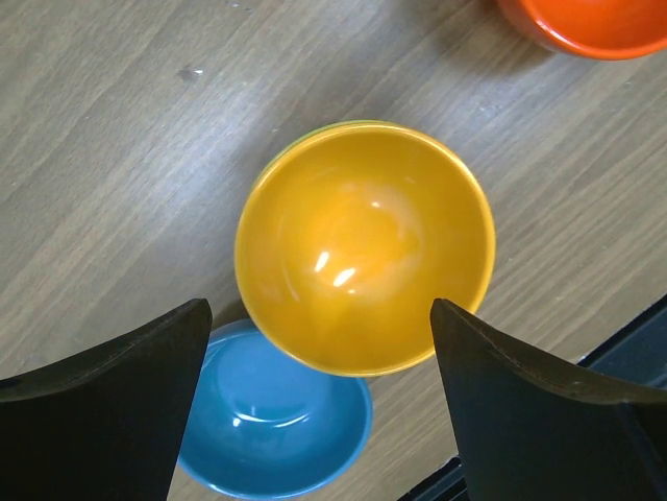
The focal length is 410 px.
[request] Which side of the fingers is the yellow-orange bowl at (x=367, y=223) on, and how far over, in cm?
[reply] 2 centimeters right
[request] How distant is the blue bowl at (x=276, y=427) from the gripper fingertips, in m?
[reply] 0.16 meters
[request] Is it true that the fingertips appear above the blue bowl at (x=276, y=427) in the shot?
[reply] yes
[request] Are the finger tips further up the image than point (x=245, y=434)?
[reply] yes
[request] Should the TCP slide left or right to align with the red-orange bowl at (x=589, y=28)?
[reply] right
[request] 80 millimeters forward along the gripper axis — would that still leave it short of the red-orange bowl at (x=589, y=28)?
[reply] yes
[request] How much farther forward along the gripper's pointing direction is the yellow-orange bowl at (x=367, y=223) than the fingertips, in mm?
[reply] 67 millimeters
